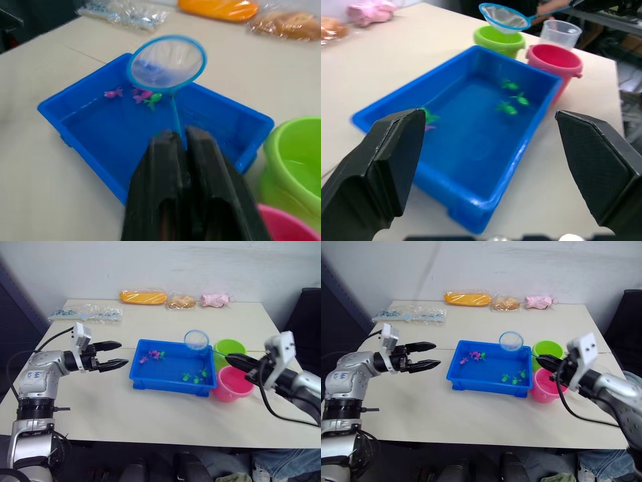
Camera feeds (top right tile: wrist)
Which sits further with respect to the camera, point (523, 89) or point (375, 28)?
point (375, 28)

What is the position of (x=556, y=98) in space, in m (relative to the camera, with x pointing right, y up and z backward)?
(0.152, 0.043, -0.386)

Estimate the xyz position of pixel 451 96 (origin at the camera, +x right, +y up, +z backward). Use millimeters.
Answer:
(-54, 44, -372)

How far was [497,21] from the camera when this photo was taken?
38.4 cm

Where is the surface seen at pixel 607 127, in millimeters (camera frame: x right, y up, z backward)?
(48, -3, -72)

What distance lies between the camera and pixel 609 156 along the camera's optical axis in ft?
0.203

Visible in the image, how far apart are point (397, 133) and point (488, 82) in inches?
14.01

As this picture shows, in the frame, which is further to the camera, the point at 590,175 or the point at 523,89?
the point at 523,89

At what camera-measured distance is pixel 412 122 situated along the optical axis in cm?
7.8

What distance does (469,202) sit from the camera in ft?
0.563

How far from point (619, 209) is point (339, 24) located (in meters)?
0.665

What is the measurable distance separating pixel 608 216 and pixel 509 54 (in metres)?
0.359

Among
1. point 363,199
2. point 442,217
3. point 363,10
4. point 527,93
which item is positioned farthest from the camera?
point 363,10

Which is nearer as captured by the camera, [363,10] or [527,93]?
[527,93]

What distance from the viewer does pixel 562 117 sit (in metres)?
0.095

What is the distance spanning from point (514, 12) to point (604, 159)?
0.405 m

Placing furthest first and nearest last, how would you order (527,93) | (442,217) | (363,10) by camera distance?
(363,10)
(527,93)
(442,217)

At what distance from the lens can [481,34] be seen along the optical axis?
0.418 m

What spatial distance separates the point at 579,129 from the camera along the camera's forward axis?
78 millimetres

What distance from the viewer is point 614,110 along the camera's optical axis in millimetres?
424

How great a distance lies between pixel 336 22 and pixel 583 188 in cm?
65.6

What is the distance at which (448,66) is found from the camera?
329mm

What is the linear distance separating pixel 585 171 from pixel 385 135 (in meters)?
0.075
